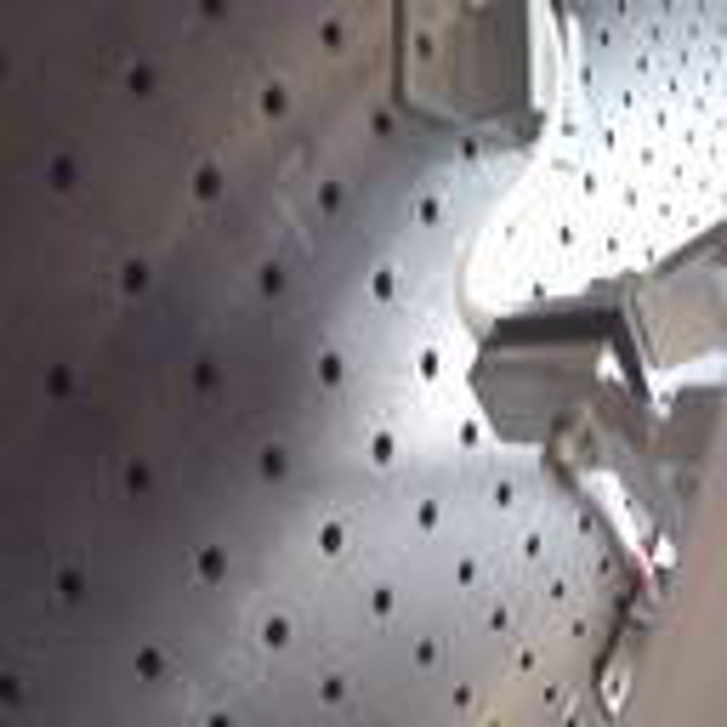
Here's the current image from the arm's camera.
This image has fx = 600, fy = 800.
> Could you estimate how far the grey fixture at 485,59 is from the camera? In cm, please. Just the number.
17.3
> Check whether the distance from the camera to point 587,673 is below 13 cm. (Y/N)
N.
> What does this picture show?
It shows a grey metal surface covered in rows of small holes, with metal parts and a pale cable on the right side.
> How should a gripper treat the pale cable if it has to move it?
Hold it gently and avoid pulling hard or bending it sharply, so it isn't damaged.
> How far is point 360,82 from where the picture was taken? In cm, please. Just the number.
15.8
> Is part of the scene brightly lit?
Yes, the upper right.
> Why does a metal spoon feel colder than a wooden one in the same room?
Metal conducts heat away from your hand faster than wood does, so it feels colder even at the same temperature.
